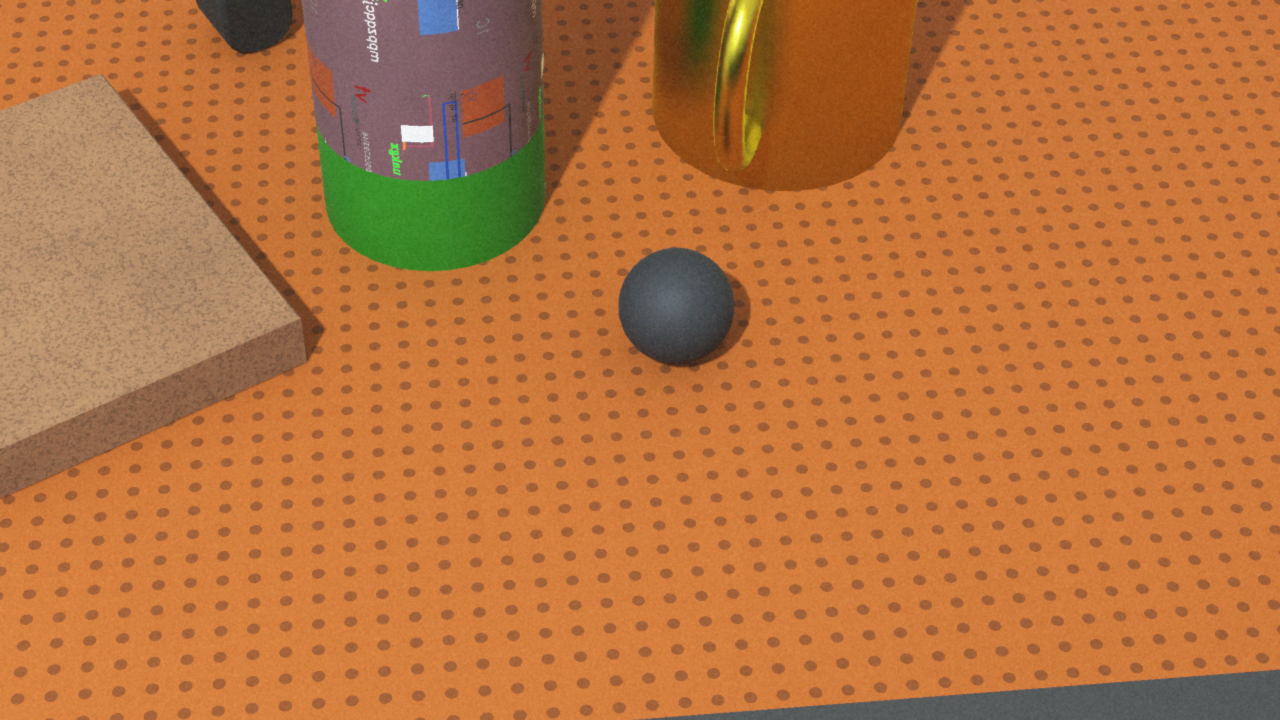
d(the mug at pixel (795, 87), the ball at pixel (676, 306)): 10 cm
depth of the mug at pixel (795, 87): 73 cm
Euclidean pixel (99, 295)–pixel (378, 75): 11 cm
